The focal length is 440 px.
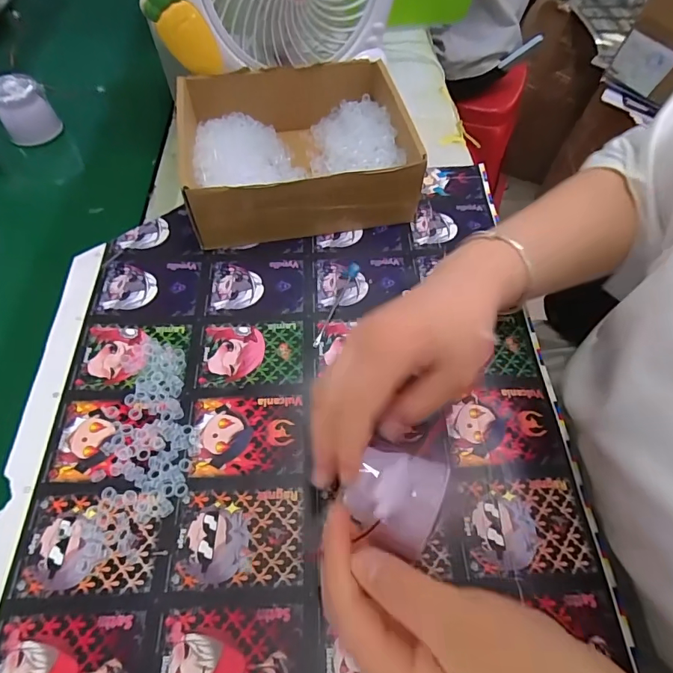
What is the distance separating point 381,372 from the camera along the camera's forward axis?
0.761ft

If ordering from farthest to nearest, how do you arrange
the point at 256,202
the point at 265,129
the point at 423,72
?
the point at 423,72
the point at 265,129
the point at 256,202

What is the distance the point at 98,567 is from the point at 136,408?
10.2 cm

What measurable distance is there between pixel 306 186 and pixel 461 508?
268 millimetres

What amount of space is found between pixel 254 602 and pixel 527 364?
25.6 cm

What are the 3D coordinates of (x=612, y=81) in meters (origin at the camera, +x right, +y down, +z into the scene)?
(0.582, -0.539, 0.922)

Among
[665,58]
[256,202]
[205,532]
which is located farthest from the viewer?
[665,58]

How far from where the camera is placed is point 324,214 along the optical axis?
1.291 ft

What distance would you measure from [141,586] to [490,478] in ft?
0.760

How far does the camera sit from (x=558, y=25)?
1.158 m

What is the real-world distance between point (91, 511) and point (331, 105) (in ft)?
1.445

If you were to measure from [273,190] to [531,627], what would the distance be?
0.323m

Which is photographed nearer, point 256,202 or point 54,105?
point 256,202

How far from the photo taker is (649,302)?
0.847 ft

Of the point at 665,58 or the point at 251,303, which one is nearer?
the point at 251,303

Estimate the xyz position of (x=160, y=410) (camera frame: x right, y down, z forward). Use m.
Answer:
(-0.129, 0.054, 0.322)

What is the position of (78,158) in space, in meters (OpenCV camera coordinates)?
(-0.330, -0.227, 0.555)

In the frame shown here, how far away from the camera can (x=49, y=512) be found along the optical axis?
0.287 m

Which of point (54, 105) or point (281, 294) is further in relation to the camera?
point (54, 105)

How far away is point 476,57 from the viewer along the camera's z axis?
890 mm

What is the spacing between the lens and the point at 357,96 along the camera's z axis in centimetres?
47.3

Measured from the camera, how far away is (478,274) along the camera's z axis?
26.6cm

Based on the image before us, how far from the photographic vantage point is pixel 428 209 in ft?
1.421
